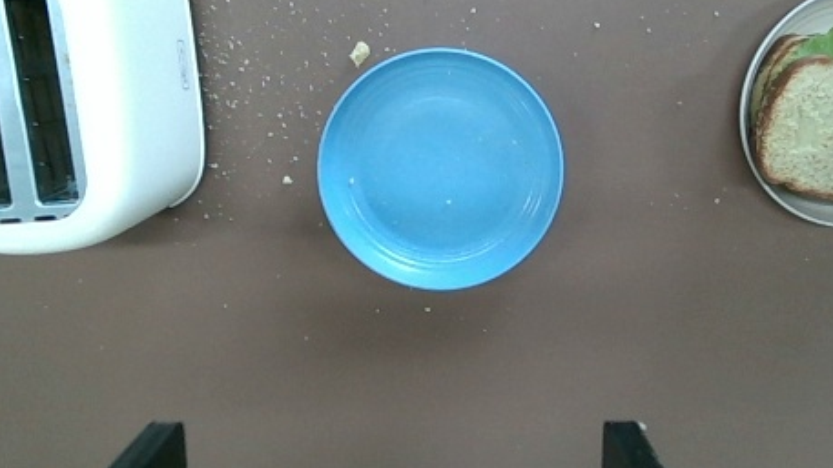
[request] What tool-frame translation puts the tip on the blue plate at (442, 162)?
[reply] 0.4 inches to the right; 1.2 inches up; 16.8 inches forward
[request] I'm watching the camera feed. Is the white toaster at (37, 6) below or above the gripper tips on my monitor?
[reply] above
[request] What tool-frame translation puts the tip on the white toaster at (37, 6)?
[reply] 9.5 inches to the left; 5.5 inches up; 11.2 inches forward
